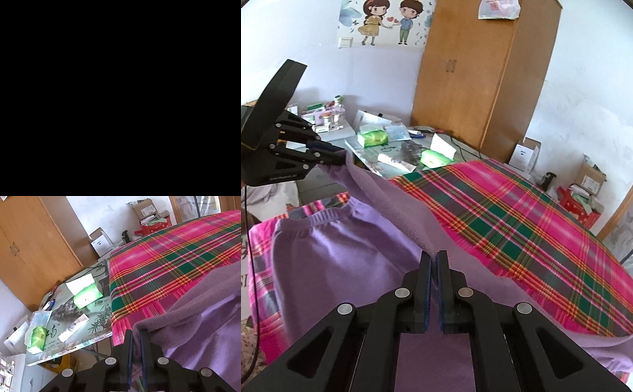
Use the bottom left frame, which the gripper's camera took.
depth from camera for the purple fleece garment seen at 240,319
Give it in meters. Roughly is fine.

0.17 m

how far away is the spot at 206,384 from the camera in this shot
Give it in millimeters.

49 mm

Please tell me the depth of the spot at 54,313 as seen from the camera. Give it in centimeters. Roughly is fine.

73 cm

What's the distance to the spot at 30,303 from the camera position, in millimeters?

1205 mm

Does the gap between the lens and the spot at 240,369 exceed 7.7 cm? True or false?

true

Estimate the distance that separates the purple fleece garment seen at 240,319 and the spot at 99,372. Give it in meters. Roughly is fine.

0.23 m

